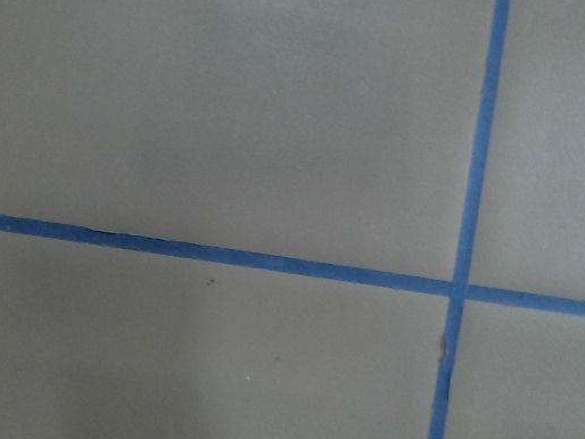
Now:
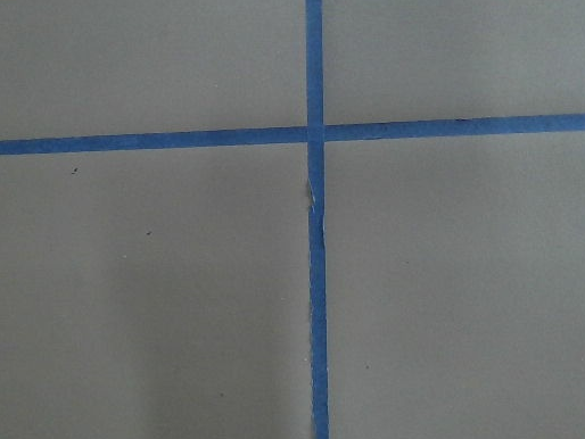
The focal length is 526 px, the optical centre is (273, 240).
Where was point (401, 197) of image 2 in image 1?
[525, 363]
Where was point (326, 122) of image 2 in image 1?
[470, 281]
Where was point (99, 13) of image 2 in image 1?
[266, 128]
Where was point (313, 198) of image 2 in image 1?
[446, 350]
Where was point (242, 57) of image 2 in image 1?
[402, 203]
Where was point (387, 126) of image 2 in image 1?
[524, 296]
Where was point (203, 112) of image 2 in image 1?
[354, 248]
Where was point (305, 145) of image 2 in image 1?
[447, 298]
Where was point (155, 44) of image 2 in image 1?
[318, 172]
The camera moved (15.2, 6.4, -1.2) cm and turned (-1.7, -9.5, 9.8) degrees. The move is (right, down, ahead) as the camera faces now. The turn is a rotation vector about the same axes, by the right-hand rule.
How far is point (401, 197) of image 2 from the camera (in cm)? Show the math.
Same point in image 1: (525, 363)
Lens distortion: small
Corrected for the turn = (525, 363) rotated by (1.7, 9.5, -9.8) degrees = (659, 302)
Parallax in x = 659 − 401 = 258 px
Pixels from centre = 659 − 273 = 386 px
Depth = (focal length × move right − pixels from centre × move ahead) / parallax = (526 × 15.2 − 386 × (-1.2)) / 258 = (7995.2 − (-463.2)) / 258 = 8458.4 / 258 = 32.8 cm
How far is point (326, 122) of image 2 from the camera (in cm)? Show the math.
Same point in image 1: (470, 281)
Lens distortion: small
Corrected for the turn = (470, 281) rotated by (1.7, 9.5, -9.8) degrees = (580, 223)
Parallax in x = 580 − 326 = 254 px
Pixels from centre = 580 − 273 = 307 px
Depth = (focal length × move right − pixels from centre × move ahead) / parallax = (526 × 15.2 − 307 × (-1.2)) / 254 = (7995.2 − (-368.4)) / 254 = 8363.6 / 254 = 32.9 cm
